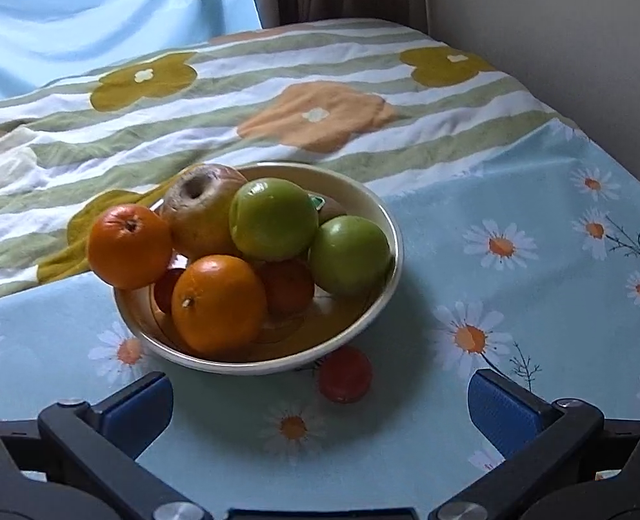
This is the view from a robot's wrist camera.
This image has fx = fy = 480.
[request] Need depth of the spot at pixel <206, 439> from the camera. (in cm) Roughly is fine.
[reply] Depth: 26 cm.
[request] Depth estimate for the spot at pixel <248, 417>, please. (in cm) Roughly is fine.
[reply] About 27 cm.
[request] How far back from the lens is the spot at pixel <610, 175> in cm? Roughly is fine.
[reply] Looks like 43 cm.
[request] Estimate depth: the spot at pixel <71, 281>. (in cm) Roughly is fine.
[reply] 36 cm from the camera.
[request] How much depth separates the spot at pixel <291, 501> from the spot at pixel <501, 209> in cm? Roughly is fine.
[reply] The gap is 16 cm.
